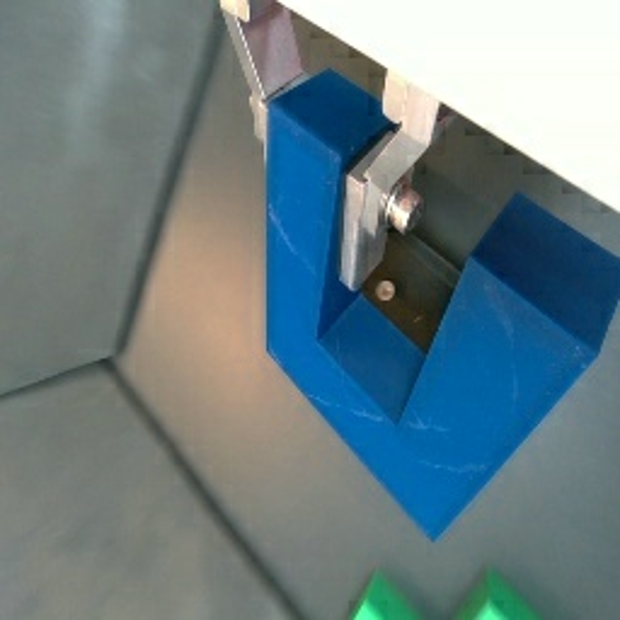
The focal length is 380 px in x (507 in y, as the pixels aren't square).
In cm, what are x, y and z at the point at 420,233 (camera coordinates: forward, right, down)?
(23.5, 7.3, -3.5)

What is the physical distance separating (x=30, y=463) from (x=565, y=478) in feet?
1.331

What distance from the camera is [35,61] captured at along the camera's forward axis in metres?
0.270

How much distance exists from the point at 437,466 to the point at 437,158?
153 mm

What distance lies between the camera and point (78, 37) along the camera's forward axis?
27.0cm

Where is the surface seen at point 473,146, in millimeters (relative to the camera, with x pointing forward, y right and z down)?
(221, 100, -72)

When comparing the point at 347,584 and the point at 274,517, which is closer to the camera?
the point at 347,584

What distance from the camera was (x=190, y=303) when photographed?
0.324 meters

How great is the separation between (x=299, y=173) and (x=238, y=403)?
0.710ft

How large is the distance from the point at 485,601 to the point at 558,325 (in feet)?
0.605

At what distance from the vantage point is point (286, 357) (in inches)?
6.75

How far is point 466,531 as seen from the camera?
0.236 metres

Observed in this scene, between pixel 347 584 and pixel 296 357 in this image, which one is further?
pixel 347 584

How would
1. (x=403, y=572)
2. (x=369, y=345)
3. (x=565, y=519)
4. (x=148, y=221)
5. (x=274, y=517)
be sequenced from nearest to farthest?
(x=369, y=345)
(x=565, y=519)
(x=403, y=572)
(x=274, y=517)
(x=148, y=221)

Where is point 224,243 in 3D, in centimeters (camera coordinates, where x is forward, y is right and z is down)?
(30.4, -6.4, -4.0)

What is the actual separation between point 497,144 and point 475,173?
0.016 metres

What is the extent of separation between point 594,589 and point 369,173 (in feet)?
0.753

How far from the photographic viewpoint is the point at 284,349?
170mm

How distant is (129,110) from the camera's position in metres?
0.293

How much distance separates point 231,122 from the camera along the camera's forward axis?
29.3 cm

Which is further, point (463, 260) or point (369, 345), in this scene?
point (463, 260)

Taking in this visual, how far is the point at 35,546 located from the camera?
11.90 inches

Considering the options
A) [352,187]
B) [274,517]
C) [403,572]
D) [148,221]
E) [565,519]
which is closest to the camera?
[352,187]
